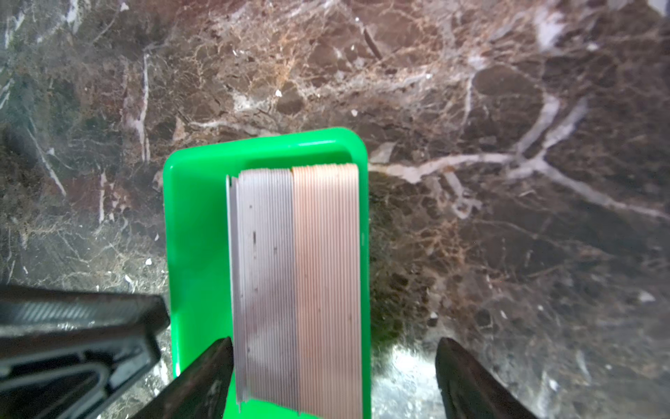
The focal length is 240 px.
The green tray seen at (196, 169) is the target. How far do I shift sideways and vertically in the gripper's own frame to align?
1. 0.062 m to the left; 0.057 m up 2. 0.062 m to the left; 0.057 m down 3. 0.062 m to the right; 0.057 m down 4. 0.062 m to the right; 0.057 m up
1. 0.062 m to the left; 0.057 m up
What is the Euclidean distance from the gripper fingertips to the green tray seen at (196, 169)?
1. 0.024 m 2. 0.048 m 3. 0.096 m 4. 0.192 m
3. 0.096 m
